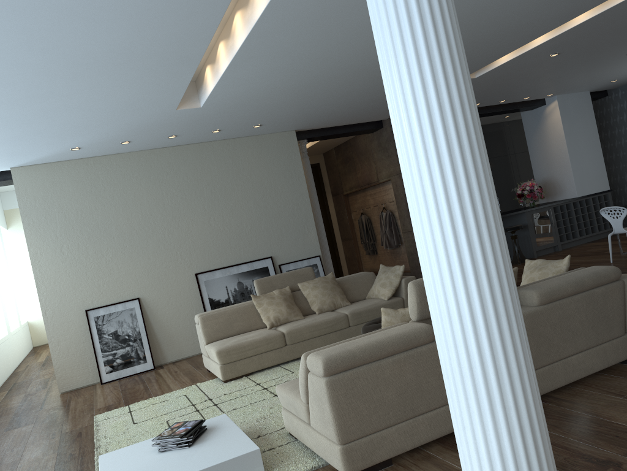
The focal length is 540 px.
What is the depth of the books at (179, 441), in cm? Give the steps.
Endpoints: (153, 445), (207, 426)
Physical size ≈ 38.4 cm
Size in the image = √((207 - 153)² + (445 - 426)²) = 57 px
Depth = focal length × physical size / size in the image = 540 × 38.4 / 57 = 363.8 cm
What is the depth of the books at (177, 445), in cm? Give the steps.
Endpoints: (158, 447), (193, 442)
Physical size ≈ 24.2 cm
Size in the image = √((193 - 158)² + (447 - 442)²) = 35 px
Depth = focal length × physical size / size in the image = 540 × 24.2 / 35 = 373.4 cm
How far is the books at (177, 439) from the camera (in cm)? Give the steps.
Endpoints: (157, 444), (198, 429)
Physical size ≈ 29.1 cm
Size in the image = √((198 - 157)² + (444 - 429)²) = 44 px
Depth = focal length × physical size / size in the image = 540 × 29.1 / 44 = 357.1 cm
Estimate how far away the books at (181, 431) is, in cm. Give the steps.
Endpoints: (152, 441), (204, 420)
Physical size ≈ 37.4 cm
Size in the image = √((204 - 152)² + (441 - 420)²) = 56 px
Depth = focal length × physical size / size in the image = 540 × 37.4 / 56 = 360.6 cm
